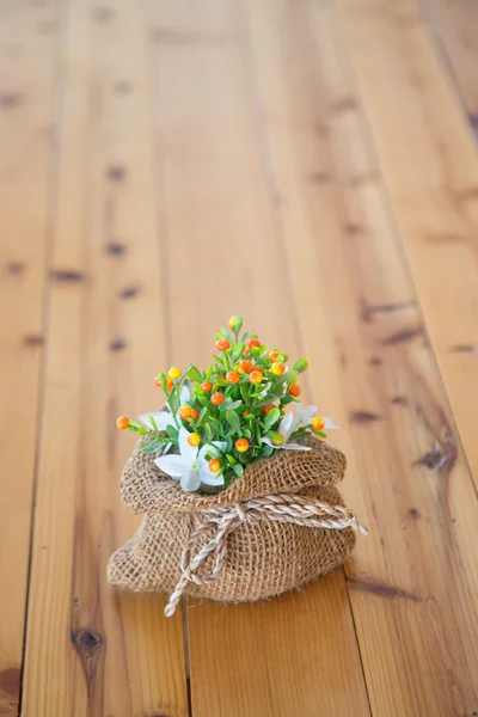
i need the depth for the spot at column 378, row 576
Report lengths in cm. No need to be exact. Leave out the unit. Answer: 74
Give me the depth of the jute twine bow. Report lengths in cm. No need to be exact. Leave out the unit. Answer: 68
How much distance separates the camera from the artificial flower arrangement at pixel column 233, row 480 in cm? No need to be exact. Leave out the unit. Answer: 67
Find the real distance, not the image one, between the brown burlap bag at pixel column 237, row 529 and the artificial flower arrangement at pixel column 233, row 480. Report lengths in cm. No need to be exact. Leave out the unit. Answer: 3
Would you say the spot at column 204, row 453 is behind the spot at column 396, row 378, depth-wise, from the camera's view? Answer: no
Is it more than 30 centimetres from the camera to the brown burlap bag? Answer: yes
